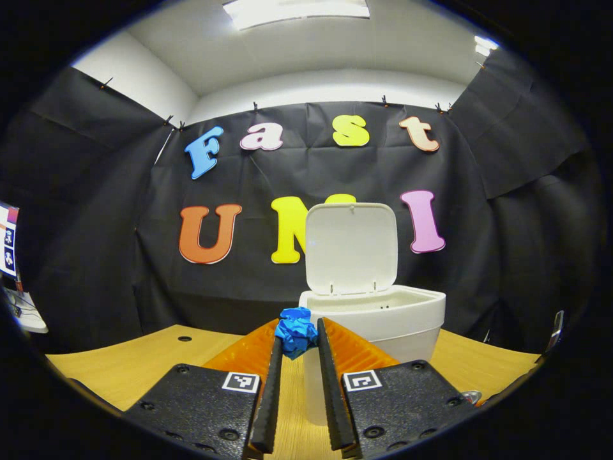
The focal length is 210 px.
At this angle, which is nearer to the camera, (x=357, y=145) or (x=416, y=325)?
(x=416, y=325)

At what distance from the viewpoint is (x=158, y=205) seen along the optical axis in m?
0.792

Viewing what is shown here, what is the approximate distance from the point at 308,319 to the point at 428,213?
0.797m

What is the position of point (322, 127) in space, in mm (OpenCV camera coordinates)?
(80, -579, 897)

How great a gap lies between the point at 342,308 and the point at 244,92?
158.2cm

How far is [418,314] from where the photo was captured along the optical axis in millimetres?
182

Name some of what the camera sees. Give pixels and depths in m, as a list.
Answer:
- open garbage bin (381, 319): 0.180 m
- blue crumpled paper (295, 330): 0.120 m

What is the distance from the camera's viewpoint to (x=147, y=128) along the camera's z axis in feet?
2.418

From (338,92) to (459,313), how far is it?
5.034ft

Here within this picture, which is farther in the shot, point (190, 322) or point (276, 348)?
point (190, 322)

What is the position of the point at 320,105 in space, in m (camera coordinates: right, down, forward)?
(0.080, -0.786, 0.940)

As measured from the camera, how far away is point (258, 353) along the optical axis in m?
0.091

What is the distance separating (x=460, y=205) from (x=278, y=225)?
0.806 meters

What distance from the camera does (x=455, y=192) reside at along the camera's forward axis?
734 millimetres

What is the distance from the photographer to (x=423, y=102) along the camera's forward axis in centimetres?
91.1

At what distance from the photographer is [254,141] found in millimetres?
895

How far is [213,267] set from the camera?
28.90 inches

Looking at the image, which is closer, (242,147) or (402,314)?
(402,314)
